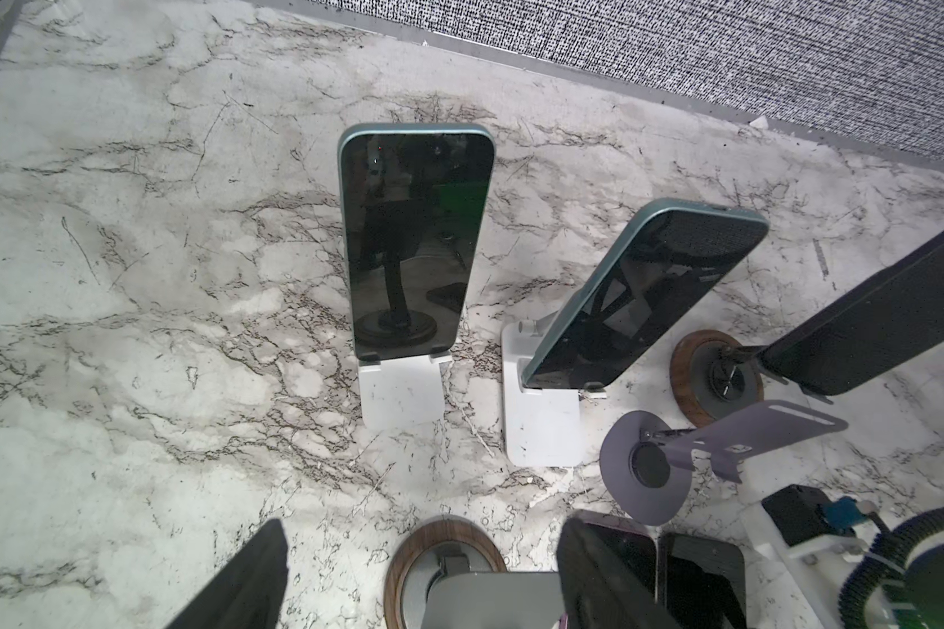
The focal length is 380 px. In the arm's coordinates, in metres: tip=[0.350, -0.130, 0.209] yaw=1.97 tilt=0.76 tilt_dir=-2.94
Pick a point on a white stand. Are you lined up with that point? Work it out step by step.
White stand: pixel (399, 392)
Spot straight below the gripper: (367, 469)
Gap right in the picture ≈ 0.024 m
Gap up in the picture ≈ 0.054 m
Picture right, in the arm's axes = (cos(yaw), sin(yaw)) = (cos(1.97), sin(1.97)) = (-0.389, 0.921)
Picture up, in the arm's axes = (-sin(yaw), cos(yaw)) = (-0.921, -0.389)
Move = gap right * picture right + gap up * picture up = 0.024 * (-0.389, 0.921) + 0.054 * (-0.921, -0.389) = (-0.059, 0.001) m
Target = tip + move = (0.350, -0.130) + (-0.059, 0.001) = (0.291, -0.129) m
Distance to move = sqrt((-0.059)^2 + 0.001^2) = 0.059 m
Lined up (within 0.02 m)? 0.059 >= 0.02, so no
